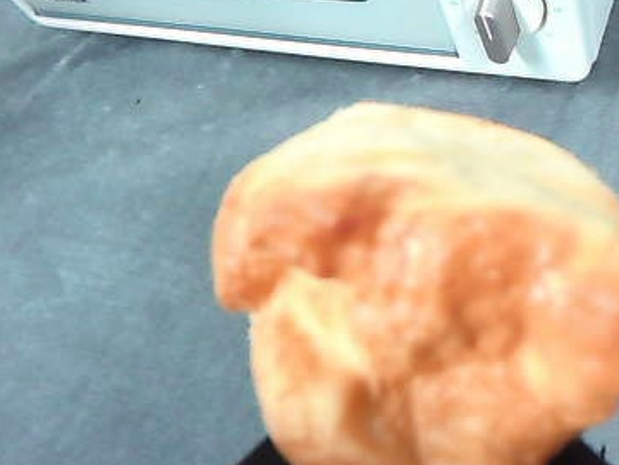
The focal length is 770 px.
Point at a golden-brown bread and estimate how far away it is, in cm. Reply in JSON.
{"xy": [441, 278], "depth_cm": 7.4}
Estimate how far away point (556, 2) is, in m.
0.32
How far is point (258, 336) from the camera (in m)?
0.08
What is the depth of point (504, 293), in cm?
7.6
